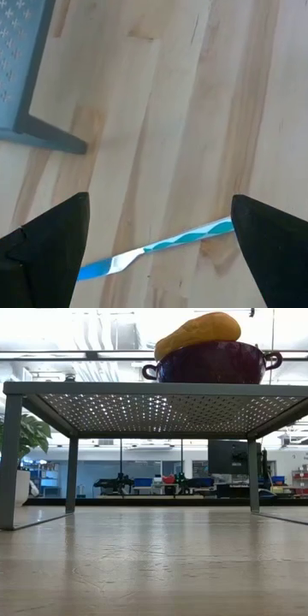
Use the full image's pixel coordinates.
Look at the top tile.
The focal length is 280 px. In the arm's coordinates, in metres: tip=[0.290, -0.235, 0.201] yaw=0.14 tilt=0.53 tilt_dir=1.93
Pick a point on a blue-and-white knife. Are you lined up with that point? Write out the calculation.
Blue-and-white knife: pixel (155, 246)
Where the gripper would land: (168, 203)
Gap right in the image ≈ -0.015 m
Gap up in the image ≈ -0.045 m
Image right, in the arm's axes = (cos(yaw), sin(yaw)) = (cos(0.14), sin(0.14)) = (0.990, 0.140)
Image up, in the arm's axes = (-sin(yaw), cos(yaw)) = (-0.140, 0.990)
Move = gap right * image right + gap up * image up = -0.015 * (0.990, 0.140) + (-0.045) * (-0.140, 0.990) = (-0.009, -0.047) m
Goal = tip + move = (0.290, -0.235) + (-0.009, -0.047) = (0.281, -0.282) m
Length of the move = sqrt((-0.009)^2 + (-0.047)^2) = 0.048 m
Lined up (within 0.02 m)? 0.048 >= 0.02, so no
